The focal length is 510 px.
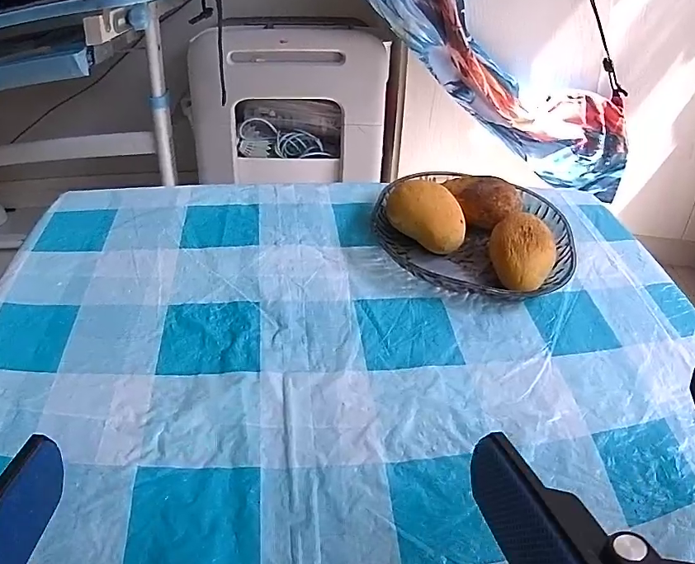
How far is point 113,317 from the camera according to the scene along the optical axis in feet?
0.896

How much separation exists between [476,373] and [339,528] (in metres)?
0.116

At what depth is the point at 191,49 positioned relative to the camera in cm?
80.2

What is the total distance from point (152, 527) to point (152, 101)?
85.4 centimetres

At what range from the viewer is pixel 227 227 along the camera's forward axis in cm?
35.6

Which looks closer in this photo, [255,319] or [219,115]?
[255,319]

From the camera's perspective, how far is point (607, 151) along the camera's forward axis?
2.952 feet

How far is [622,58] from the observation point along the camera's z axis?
0.840 meters

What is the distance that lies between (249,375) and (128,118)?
99.5 centimetres

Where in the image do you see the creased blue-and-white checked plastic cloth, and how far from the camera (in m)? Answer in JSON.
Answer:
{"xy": [268, 388], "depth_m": 0.245}

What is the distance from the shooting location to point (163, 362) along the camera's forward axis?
0.825 feet

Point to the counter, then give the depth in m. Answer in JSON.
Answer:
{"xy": [285, 504], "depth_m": 0.196}

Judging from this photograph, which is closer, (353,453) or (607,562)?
(607,562)

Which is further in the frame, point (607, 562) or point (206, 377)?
point (206, 377)

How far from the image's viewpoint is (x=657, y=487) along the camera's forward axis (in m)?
0.205

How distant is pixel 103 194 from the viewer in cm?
38.2

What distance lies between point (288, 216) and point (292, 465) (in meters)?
0.208

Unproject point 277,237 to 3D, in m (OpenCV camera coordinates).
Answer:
(-0.048, -0.031, 0.350)

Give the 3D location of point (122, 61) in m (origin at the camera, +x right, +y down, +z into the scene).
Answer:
(-0.481, -0.499, 0.974)
